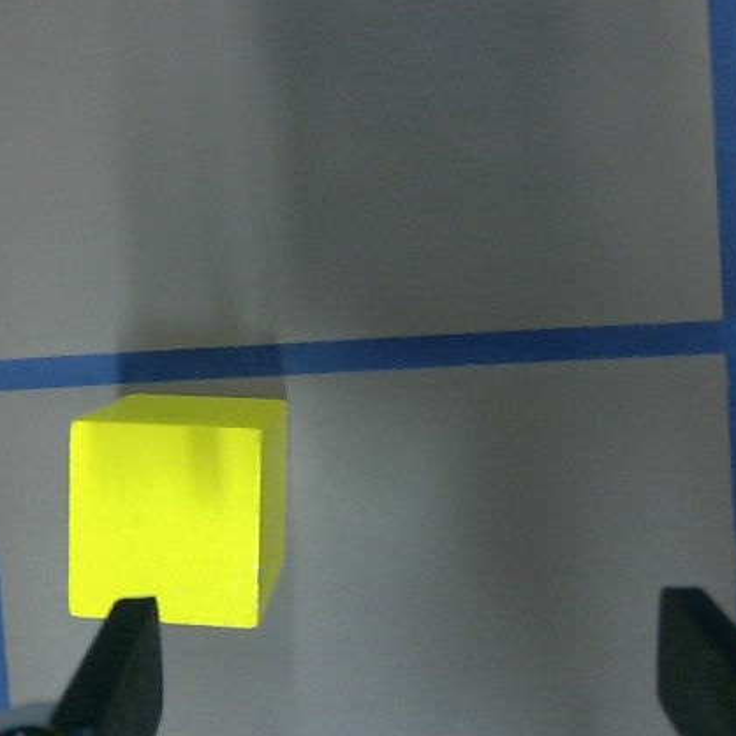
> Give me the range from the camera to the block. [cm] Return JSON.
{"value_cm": 20.5}
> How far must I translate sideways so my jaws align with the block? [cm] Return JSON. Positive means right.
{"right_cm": -5.4}
